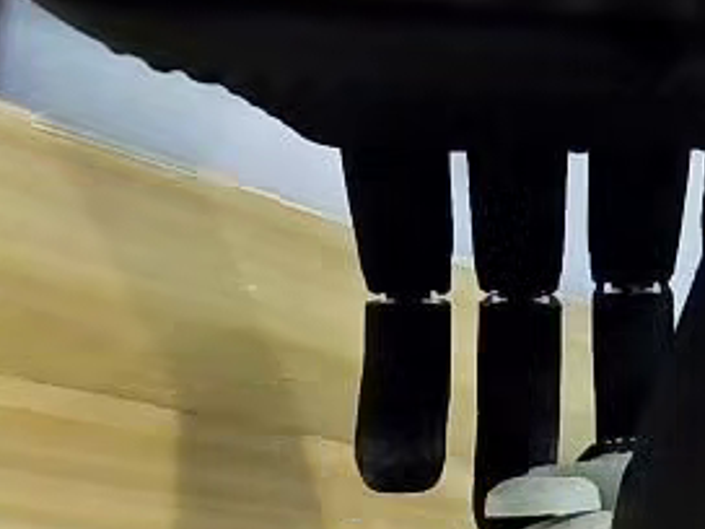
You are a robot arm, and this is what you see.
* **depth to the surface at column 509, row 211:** 15 centimeters.
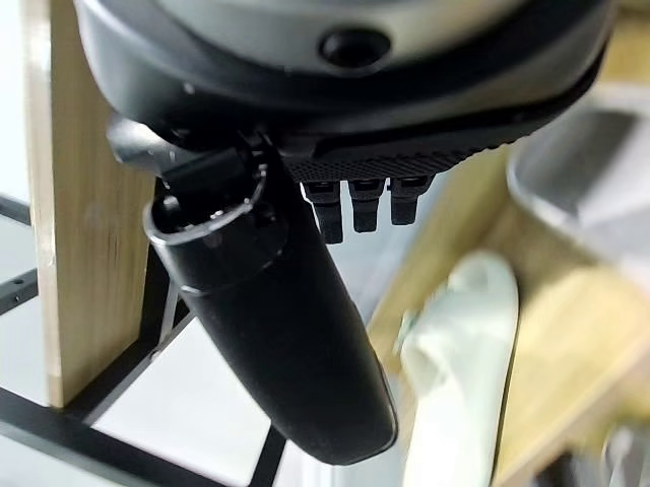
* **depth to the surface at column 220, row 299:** 6 centimeters.
